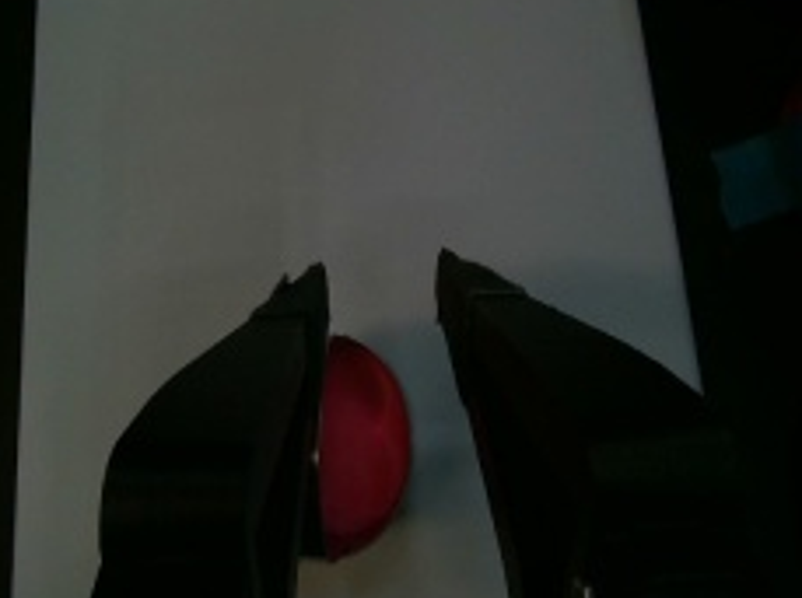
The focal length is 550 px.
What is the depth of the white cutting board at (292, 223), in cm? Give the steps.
Real size ≈ 27.5 cm
Edge pixels: (29, 223), (674, 223)
Apparent size = 674 − 29 = 645 px
Depth = focal length × real size / apparent size = 550 × 27.5 / 645 = 23.4 cm
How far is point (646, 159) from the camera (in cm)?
21.8
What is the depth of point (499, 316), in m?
0.106
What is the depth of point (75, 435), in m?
0.229
